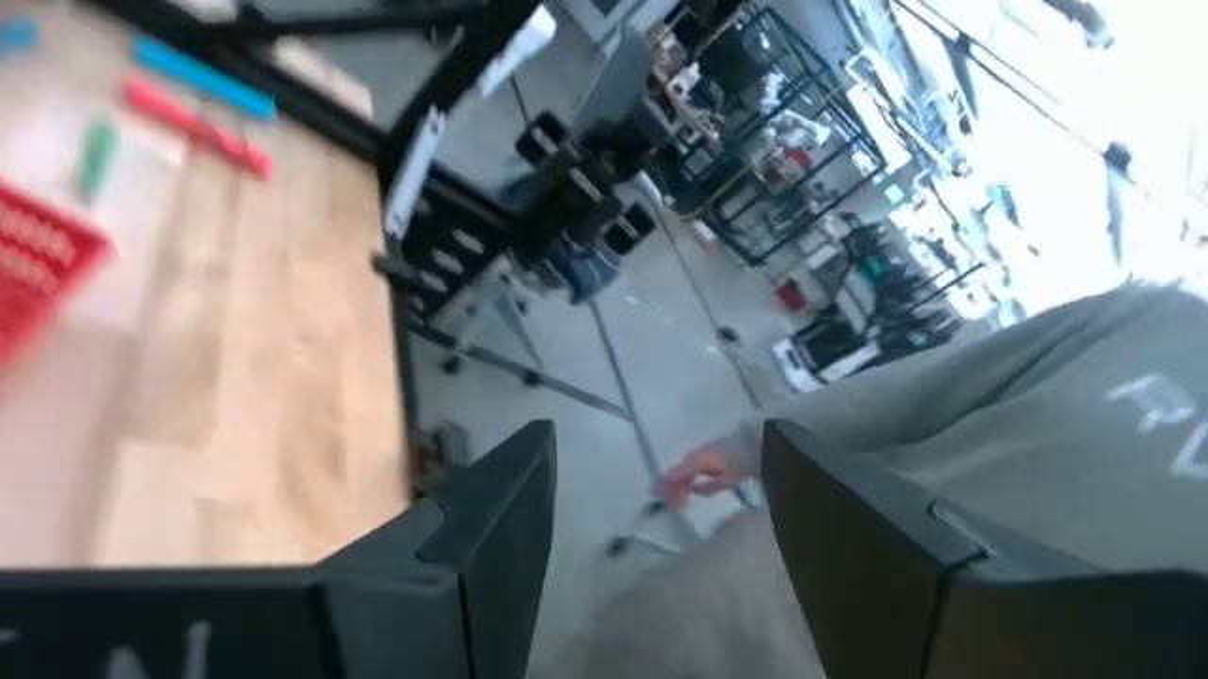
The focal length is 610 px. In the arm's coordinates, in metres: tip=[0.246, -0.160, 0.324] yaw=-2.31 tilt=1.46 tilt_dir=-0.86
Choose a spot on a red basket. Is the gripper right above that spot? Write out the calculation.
Red basket: at (57, 248)
Going straight down, the gripper lands: below the picture
Offset right in the picture ≈ -0.185 m
Offset up in the picture ≈ 0.247 m
Picture right, in the arm's axes = (cos(yaw), sin(yaw)) = (cos(-2.31), sin(-2.31)) = (-0.674, -0.739)
Picture up, in the arm's axes = (-sin(yaw), cos(yaw)) = (0.739, -0.674)
Move = offset right × picture right + offset up × picture up = -0.185 × (-0.674, -0.739) + 0.247 × (0.739, -0.674) = (0.307, -0.030) m
Goal = tip + move = (0.246, -0.160) + (0.307, -0.030) = (0.553, -0.190) m
Length of the move = √(0.307² + (-0.030)²) = 0.308 m
Lined up (within 0.02 m)? 0.308 ≥ 0.02, so no
